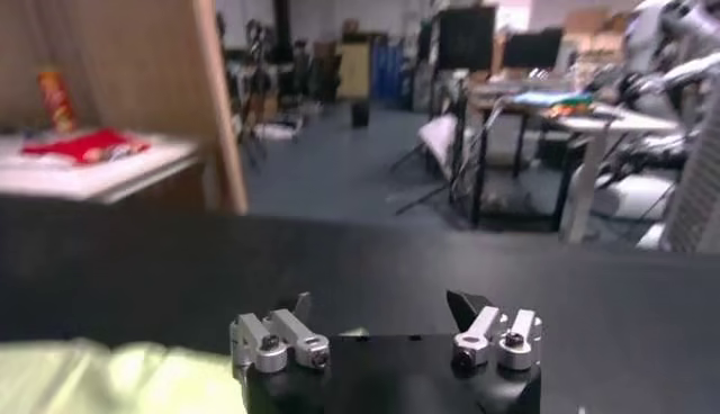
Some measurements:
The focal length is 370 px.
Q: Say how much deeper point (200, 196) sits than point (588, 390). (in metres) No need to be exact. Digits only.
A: 1.0
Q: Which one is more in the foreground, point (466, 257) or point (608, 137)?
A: point (466, 257)
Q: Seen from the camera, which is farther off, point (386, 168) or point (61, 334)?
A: point (386, 168)
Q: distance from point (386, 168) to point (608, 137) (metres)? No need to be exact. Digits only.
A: 2.5
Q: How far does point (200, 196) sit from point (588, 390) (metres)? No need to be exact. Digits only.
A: 1.2
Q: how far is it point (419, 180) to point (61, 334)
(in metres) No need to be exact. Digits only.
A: 3.1
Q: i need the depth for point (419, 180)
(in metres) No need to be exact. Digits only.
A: 3.4
